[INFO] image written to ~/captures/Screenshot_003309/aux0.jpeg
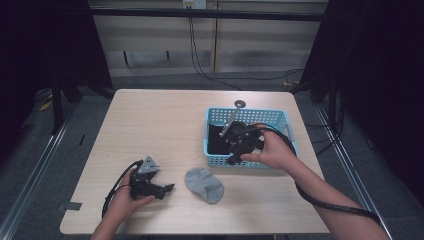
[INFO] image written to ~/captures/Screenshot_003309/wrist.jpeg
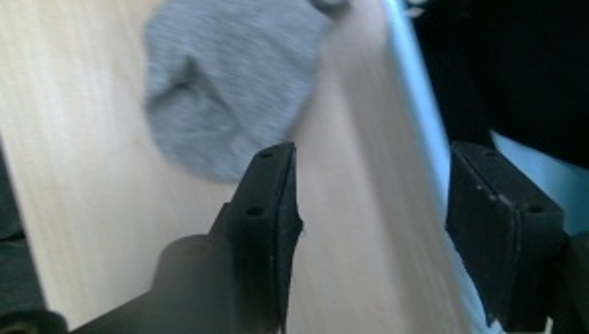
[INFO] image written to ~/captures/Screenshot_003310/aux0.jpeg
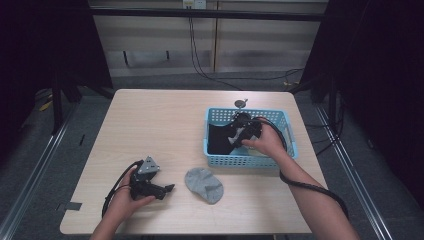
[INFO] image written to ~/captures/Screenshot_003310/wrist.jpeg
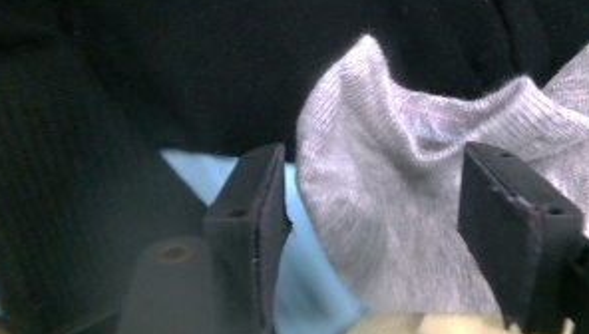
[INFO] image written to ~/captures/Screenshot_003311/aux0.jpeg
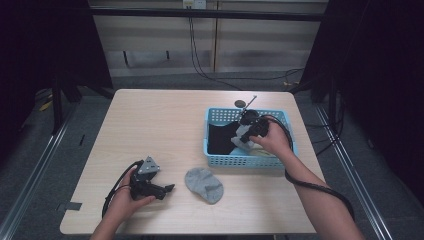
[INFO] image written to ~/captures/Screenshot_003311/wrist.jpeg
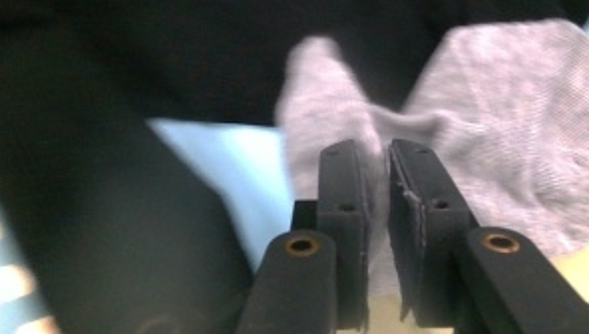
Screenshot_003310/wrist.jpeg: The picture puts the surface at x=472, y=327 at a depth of 126 millimetres.
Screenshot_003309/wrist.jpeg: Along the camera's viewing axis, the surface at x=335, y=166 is 221 millimetres out.
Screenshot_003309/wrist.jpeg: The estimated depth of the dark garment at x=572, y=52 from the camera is 192 millimetres.
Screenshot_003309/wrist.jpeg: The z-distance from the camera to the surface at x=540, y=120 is 198 millimetres.
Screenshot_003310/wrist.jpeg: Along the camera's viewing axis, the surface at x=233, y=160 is 141 millimetres out.
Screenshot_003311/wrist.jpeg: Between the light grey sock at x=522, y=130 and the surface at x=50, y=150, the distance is 135 millimetres.
